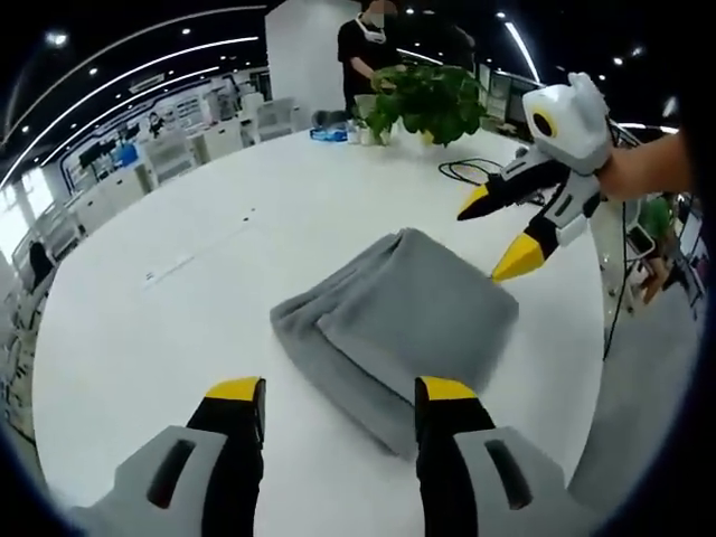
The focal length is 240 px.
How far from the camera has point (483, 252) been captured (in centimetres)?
31.0

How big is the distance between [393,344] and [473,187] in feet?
1.528

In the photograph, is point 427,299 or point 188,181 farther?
point 188,181

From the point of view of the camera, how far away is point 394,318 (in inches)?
7.84

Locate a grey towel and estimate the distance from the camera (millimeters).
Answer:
(397, 318), 199 millimeters

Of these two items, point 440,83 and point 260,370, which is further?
point 440,83

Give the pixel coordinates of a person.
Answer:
[369,50]

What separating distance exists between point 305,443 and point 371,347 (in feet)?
0.318

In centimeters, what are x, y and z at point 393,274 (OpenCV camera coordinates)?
(4.0, 0.1, 22.9)

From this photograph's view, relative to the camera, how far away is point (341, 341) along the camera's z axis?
0.188 meters

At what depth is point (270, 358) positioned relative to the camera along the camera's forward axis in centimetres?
20.4

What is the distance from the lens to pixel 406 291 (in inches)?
8.52

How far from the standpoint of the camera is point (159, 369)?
0.593 ft

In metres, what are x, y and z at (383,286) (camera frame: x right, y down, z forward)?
(0.029, 0.013, 0.221)

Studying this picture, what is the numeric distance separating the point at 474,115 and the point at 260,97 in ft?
11.059

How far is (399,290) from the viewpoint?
21.8 centimetres

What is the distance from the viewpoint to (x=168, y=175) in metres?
1.701

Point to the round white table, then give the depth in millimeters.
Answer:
(168,324), 224 millimeters

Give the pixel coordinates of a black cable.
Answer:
(464, 170)

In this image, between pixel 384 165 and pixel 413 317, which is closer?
pixel 413 317

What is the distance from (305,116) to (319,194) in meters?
2.842

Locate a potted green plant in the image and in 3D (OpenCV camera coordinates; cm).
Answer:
(430, 101), at (20.0, -44.2, 46.9)
